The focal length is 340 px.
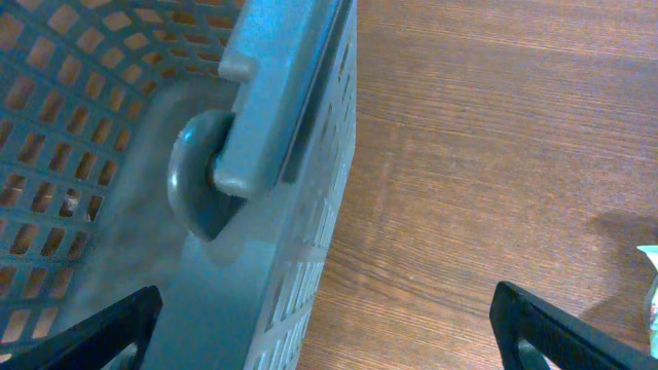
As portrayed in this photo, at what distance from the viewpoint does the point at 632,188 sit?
0.288m

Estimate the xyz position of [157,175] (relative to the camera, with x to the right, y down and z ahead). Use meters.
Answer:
(-0.184, -0.011, 0.353)

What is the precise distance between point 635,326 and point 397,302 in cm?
18.7

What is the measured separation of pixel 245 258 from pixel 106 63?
0.324 metres

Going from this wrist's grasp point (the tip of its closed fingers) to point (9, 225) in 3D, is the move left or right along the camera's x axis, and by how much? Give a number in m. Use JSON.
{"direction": "left", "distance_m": 0.244}

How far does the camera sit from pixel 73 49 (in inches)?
10.66

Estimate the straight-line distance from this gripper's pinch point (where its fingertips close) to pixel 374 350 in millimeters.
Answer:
233

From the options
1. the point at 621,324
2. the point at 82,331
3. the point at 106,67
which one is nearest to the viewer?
the point at 82,331

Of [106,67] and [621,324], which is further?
[106,67]

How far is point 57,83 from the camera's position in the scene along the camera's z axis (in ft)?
0.862

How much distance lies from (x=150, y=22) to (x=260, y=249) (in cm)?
31.5

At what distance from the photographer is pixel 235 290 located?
3.08 inches

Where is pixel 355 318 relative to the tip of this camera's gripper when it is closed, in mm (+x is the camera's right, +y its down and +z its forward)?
(23, 88, 210)

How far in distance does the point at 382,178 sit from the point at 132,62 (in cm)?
27.9

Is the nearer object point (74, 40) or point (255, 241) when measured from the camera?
point (255, 241)

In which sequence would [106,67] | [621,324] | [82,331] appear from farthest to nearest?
[106,67] → [621,324] → [82,331]

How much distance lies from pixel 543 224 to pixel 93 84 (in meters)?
0.424

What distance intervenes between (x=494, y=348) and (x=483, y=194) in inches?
5.24

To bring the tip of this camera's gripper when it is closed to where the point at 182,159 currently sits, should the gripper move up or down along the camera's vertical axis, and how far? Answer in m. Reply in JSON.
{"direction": "up", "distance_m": 0.039}

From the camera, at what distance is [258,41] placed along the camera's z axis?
0.074 meters

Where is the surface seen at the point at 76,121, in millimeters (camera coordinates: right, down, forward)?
(-227, -57, 295)

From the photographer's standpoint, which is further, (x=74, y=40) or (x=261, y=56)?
(x=74, y=40)

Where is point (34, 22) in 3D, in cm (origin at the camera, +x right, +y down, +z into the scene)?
(-21.1, -11.6, 23.5)

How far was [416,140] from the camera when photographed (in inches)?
13.26

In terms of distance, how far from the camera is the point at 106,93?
0.314m

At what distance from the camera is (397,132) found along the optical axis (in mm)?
343

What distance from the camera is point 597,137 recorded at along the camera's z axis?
304mm
